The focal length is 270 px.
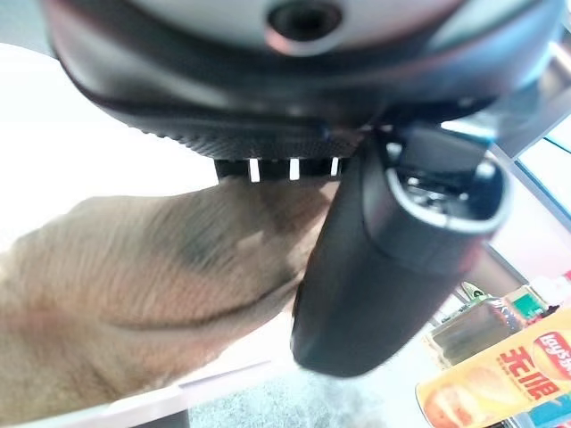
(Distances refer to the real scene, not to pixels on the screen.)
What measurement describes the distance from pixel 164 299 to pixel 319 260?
52 millimetres

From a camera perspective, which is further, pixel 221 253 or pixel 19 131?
pixel 19 131

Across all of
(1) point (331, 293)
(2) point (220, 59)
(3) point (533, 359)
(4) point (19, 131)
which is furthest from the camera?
(3) point (533, 359)

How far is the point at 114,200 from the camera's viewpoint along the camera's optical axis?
0.286 ft

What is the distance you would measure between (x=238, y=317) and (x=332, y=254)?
0.139 feet

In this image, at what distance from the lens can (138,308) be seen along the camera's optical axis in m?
0.09

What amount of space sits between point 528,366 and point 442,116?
1.049 ft

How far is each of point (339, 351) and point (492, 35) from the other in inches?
2.98

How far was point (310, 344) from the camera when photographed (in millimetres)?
80

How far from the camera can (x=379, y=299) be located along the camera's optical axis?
6.2 cm

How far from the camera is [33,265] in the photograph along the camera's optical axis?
8.3 centimetres

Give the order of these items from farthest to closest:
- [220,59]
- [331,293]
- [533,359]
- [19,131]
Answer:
1. [533,359]
2. [19,131]
3. [331,293]
4. [220,59]

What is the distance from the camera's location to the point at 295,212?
8.6 cm

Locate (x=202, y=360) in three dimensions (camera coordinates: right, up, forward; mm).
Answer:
(-34, -47, 94)

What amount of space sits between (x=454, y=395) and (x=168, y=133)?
1.220 feet

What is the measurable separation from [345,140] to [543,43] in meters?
0.04

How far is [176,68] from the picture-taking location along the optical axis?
0.05 meters

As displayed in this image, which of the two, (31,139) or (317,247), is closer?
(317,247)

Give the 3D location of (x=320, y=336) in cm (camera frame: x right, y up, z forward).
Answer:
(0.6, -3.1, 7.6)

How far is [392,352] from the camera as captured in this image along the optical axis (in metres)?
0.07

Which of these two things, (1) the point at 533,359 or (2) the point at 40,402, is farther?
(1) the point at 533,359

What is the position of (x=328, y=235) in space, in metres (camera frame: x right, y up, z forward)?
(0.008, -0.003, 0.069)

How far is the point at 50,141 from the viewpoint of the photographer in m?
0.19
